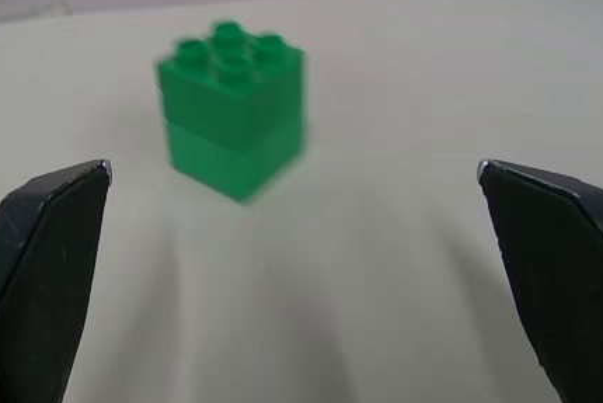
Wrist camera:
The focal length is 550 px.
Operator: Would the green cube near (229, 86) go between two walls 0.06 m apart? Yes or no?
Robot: yes
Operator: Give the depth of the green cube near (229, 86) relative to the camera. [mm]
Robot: 143 mm
